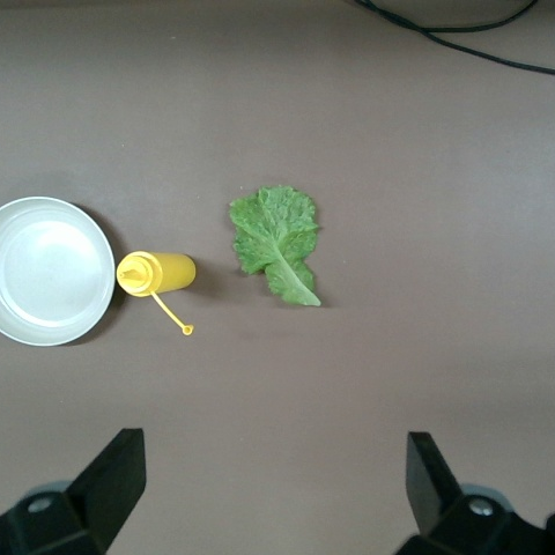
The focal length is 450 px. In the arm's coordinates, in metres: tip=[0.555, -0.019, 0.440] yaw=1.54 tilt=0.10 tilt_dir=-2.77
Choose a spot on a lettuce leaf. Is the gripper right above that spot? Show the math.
Lettuce leaf: at (274, 222)
Where the gripper would land: (311, 315)
Offset right in the picture ≈ -0.045 m
Offset up in the picture ≈ 0.123 m
Picture right, in the arm's axes = (cos(yaw), sin(yaw)) = (cos(1.54), sin(1.54)) = (0.031, 1.000)
Picture up, in the arm's axes = (-sin(yaw), cos(yaw)) = (-1.000, 0.031)
Move = offset right * picture right + offset up * picture up = -0.045 * (0.031, 1.000) + 0.123 * (-1.000, 0.031) = (-0.124, -0.041) m
New position = tip + move = (0.555, -0.019) + (-0.124, -0.041) = (0.431, -0.060) m
Distance to move = sqrt((-0.124)^2 + (-0.041)^2) = 0.131 m
Lined up (within 0.02 m)? 0.131 >= 0.02, so no
